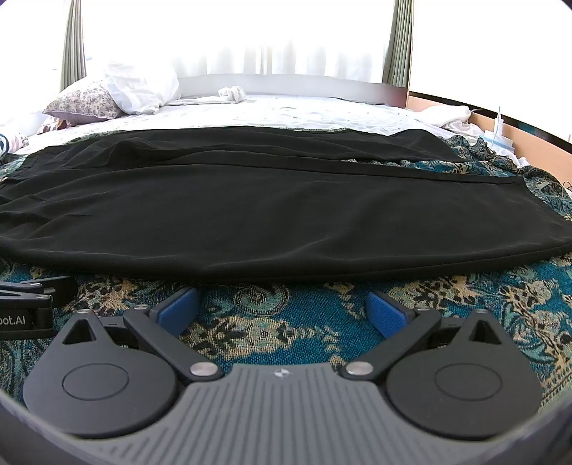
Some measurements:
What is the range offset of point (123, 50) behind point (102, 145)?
82.4 centimetres
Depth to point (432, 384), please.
4.6 centimetres
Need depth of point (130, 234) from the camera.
18.3 centimetres
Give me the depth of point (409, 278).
16.0 centimetres
